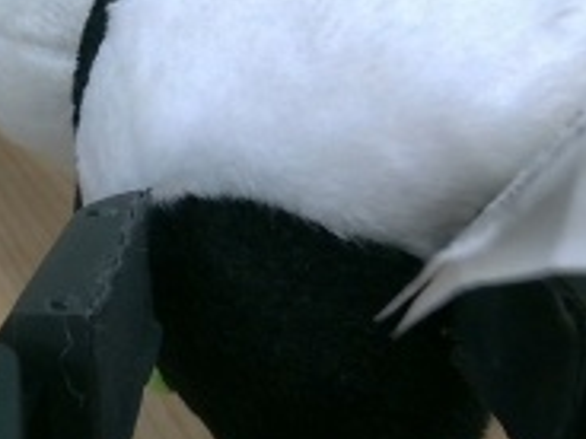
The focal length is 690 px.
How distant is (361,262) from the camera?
0.352 feet

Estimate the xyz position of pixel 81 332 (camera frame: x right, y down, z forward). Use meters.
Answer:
(-0.021, 0.011, 0.068)

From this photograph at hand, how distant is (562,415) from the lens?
0.07 meters

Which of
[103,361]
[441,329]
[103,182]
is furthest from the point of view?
[103,182]

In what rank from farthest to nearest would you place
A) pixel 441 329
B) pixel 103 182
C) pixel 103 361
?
1. pixel 103 182
2. pixel 441 329
3. pixel 103 361

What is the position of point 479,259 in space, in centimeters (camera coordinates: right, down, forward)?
(2.2, 0.5, 8.5)

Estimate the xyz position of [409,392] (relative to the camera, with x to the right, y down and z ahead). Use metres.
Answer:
(0.017, 0.025, 0.103)

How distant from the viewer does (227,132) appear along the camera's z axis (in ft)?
0.36

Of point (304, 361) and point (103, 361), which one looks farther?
point (304, 361)

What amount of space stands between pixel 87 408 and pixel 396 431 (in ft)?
0.19

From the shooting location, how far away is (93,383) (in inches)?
2.74

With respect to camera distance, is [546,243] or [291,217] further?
[291,217]

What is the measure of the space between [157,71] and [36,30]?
0.167ft

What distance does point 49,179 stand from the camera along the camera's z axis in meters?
0.26

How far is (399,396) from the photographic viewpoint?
0.10m

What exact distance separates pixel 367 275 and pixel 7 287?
0.547ft

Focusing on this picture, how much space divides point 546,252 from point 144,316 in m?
0.05

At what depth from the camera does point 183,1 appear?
0.389 ft

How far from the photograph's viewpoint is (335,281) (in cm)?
10.8

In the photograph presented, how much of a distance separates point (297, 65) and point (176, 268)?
3.6cm

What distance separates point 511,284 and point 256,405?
51 millimetres

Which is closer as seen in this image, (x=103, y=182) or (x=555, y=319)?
(x=555, y=319)

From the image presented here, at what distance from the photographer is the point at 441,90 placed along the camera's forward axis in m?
0.10
